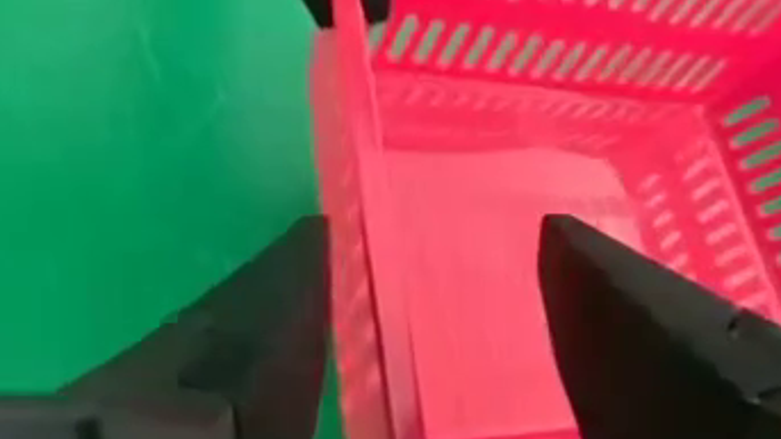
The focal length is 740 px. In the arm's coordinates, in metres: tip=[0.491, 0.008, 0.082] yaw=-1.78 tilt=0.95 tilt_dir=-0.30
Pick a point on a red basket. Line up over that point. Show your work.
Red basket: pixel (656, 76)
Going straight down, the gripper lands at: (362, 384)
Error right in the image: about 0.073 m
Error up in the image: about 0.072 m
Image right, in the arm's axes = (cos(yaw), sin(yaw)) = (cos(-1.78), sin(-1.78)) = (-0.208, -0.978)
Image up, in the arm's axes = (-sin(yaw), cos(yaw)) = (0.978, -0.208)
Move = error right * image right + error up * image up = 0.073 * (-0.208, -0.978) + 0.072 * (0.978, -0.208) = (0.055, -0.086) m
Target = tip + move = (0.491, 0.008) + (0.055, -0.086) = (0.546, -0.078) m
Length of the move = sqrt(0.055^2 + (-0.086)^2) = 0.102 m
Lined up before moving (within 0.02 m)? 0.102 >= 0.02, so no
